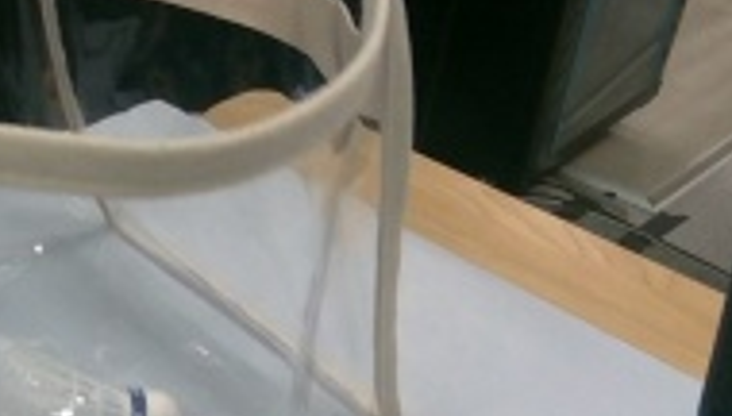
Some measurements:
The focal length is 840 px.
Input: Looking at this photo, is point column 279, row 209 or point column 36, row 286 farther from where the picture was taken?
Output: point column 279, row 209
Input: Point column 448, row 117 — depth? [inches] Leave out the unit.
Output: 61.9
Input: In this picture, how far from the camera is point column 117, row 217? [inches] Leave out the unit.
Output: 17.6
Input: Estimate the camera's range to point column 78, row 244. [inches] Leave out the unit.
Output: 17.3
Input: In this image, is point column 159, row 175 over 2.3 inches away from the camera?
Output: Yes
